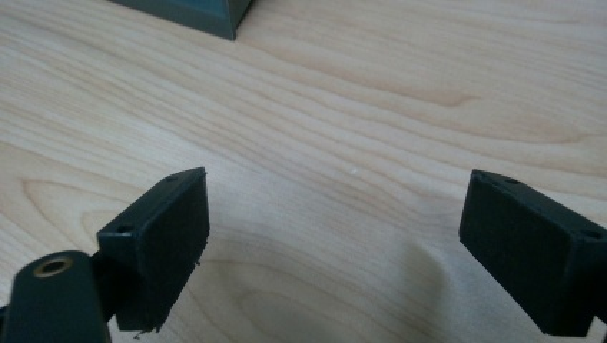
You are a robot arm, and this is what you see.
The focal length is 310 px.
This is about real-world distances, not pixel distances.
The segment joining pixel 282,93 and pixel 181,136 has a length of 0.051 meters.
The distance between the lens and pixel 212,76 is 0.157 meters.
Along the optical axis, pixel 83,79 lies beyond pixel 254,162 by 0.024 meters.
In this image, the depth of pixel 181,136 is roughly 0.136 meters.
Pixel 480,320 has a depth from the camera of 0.099 meters.
